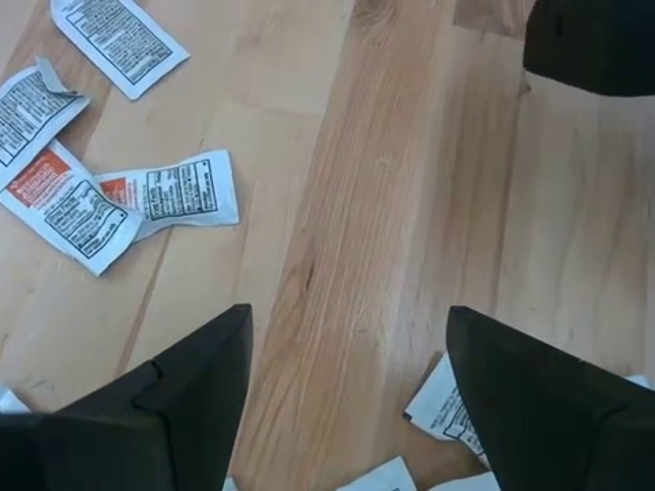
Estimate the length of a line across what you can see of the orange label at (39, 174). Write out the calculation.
True size ≈ 2.1 cm
Edge pixels: (16, 198), (58, 157)
Size in pixels = √((58 - 16)² + (198 - 157)²) = 59 px
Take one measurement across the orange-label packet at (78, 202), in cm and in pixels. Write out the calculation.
True size ≈ 2.6 cm
Edge pixels: (46, 239), (96, 183)
Size in pixels = √((96 - 46)² + (239 - 183)²) = 75 px
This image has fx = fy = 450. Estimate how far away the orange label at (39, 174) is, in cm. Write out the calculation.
Depth = focal length · true size / size in pixels = 450 · 2.1 / 59 = 16.0 cm
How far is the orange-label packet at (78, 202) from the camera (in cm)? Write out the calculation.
Depth = focal length · true size / size in pixels = 450 · 2.6 / 75 = 15.6 cm
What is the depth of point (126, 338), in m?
0.153
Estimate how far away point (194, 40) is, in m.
0.185
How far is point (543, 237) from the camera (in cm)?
16.5
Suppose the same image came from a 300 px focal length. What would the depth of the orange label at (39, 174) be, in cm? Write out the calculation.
Depth = focal length · true size / size in pixels = 300 · 2.1 / 59 = 10.7 cm
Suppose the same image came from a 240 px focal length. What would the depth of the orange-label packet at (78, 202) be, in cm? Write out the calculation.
Depth = focal length · true size / size in pixels = 240 · 2.6 / 75 = 8.3 cm
